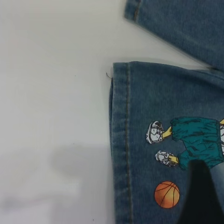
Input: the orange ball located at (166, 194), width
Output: 2.7 cm
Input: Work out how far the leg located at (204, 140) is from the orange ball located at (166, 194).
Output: 7.4 cm
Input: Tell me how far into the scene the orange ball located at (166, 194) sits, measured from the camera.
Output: 30.0 cm
